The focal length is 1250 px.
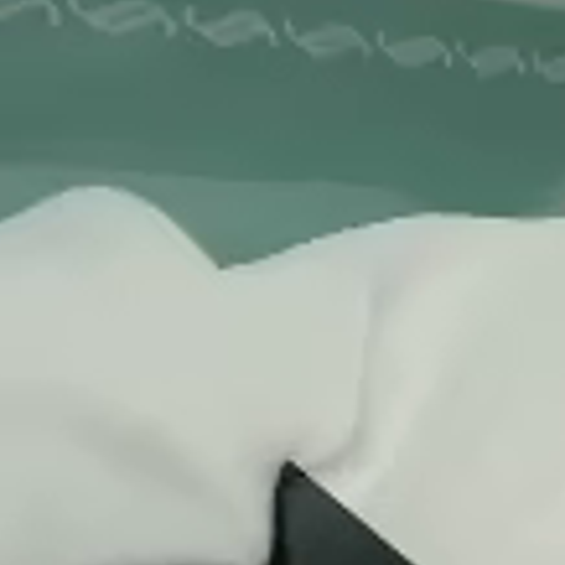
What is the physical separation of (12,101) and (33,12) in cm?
2.3

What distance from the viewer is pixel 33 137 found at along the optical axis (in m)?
0.318

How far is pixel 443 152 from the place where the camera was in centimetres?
40.4

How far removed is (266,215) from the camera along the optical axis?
0.364 meters

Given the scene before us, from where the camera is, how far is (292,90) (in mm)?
366

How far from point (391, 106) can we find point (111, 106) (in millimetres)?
99

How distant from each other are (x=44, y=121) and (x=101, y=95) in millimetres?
18

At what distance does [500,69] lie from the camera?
0.416 metres

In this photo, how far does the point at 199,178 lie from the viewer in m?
0.349

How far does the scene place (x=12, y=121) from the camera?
31.4 centimetres

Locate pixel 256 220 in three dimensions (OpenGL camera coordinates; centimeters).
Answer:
(-0.8, 1.8, -36.2)

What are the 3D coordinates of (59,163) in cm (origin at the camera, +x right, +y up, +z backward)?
(-5.8, 3.1, -32.3)

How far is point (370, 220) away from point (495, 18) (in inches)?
3.26

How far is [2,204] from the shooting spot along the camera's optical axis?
1.031 ft

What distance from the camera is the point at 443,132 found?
403mm

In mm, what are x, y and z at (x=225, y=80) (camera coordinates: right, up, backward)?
(-16, 57, -351)
